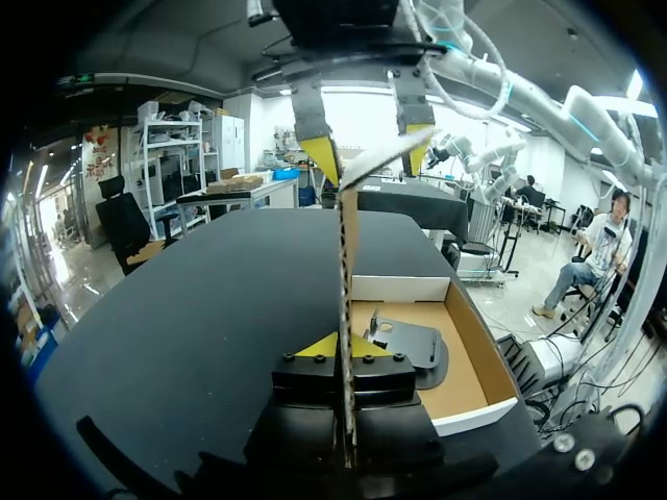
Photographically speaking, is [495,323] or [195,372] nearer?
[195,372]

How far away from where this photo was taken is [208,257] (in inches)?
16.40

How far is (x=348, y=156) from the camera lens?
4.332 m

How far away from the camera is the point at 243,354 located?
21.0 cm

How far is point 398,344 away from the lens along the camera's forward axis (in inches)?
8.46

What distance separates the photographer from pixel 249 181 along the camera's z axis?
135.9 centimetres

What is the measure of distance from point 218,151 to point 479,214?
3868 mm

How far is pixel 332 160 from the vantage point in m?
0.129

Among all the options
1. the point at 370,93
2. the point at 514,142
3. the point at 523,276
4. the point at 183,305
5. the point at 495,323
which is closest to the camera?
the point at 183,305

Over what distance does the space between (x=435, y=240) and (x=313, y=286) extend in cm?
123.8

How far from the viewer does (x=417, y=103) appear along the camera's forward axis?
109 millimetres

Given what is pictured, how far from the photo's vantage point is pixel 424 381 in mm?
182

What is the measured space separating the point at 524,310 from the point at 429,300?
1766 mm

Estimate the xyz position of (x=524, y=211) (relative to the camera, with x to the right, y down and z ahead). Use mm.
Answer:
(1701, -426, 1507)

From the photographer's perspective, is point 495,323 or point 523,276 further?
point 523,276

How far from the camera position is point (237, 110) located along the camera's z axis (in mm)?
3346

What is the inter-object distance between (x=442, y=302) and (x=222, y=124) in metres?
4.031

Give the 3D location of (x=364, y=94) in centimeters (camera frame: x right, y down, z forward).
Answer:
(43.9, -341.2, 365.3)

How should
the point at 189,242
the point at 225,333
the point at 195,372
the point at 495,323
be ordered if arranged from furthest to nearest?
the point at 495,323 → the point at 189,242 → the point at 225,333 → the point at 195,372

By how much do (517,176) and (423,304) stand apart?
169.3cm

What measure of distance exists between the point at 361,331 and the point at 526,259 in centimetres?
318.7

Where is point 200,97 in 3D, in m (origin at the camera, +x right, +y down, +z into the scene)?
(-2.570, -2.890, 2.519)

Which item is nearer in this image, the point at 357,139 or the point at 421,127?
the point at 421,127
